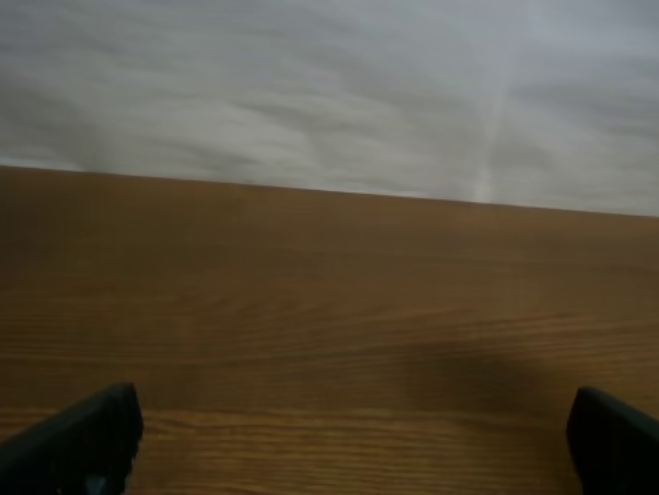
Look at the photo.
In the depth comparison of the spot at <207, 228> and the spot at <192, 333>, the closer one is the spot at <192, 333>.
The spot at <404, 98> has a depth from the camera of 58.1 centimetres.
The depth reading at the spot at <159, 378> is 32.3 centimetres.
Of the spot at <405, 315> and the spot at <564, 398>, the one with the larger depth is the spot at <405, 315>.
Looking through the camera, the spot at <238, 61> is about 55.5 centimetres away.
